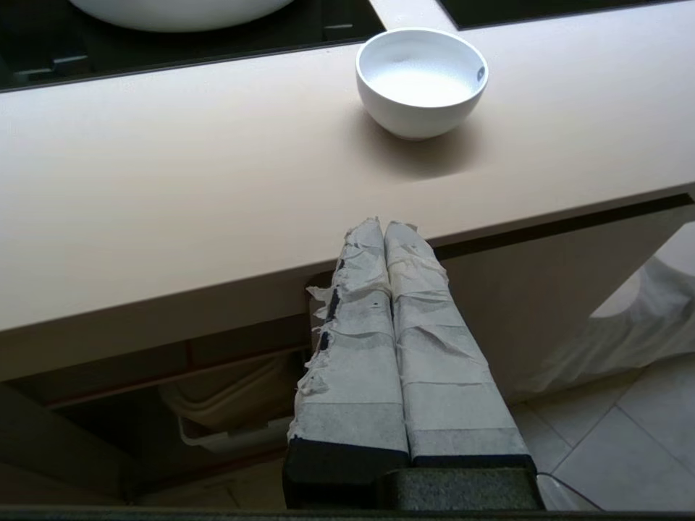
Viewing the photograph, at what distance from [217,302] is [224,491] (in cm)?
86.5

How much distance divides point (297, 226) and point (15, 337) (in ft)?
0.706

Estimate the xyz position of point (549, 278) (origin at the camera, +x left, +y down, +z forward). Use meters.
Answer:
(-0.216, 0.019, 0.508)

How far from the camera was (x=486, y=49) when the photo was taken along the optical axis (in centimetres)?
51.6

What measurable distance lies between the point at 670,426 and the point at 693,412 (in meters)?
0.080

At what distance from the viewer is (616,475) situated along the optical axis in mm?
1090

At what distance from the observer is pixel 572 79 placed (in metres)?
0.495

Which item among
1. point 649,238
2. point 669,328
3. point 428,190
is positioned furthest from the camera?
point 669,328

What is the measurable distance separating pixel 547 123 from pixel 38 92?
1.584ft

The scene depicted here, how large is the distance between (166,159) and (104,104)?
0.096 m

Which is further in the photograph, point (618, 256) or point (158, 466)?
point (158, 466)

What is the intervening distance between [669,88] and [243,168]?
1.447ft

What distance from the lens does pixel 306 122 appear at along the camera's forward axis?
44.3 cm

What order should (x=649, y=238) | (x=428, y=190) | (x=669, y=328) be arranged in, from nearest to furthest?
(x=428, y=190), (x=649, y=238), (x=669, y=328)

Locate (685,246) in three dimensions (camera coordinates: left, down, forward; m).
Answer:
(-0.635, -0.027, 0.896)

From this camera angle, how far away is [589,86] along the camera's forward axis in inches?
19.32

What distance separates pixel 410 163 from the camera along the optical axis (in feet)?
1.386

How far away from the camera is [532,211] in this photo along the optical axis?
0.400 meters

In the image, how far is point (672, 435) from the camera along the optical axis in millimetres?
1143

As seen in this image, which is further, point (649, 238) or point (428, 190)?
point (649, 238)

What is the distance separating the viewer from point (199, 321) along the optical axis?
39.1cm

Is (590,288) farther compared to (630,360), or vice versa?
(630,360)

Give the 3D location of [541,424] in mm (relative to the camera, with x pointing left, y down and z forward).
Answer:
(-468, 396, 1146)
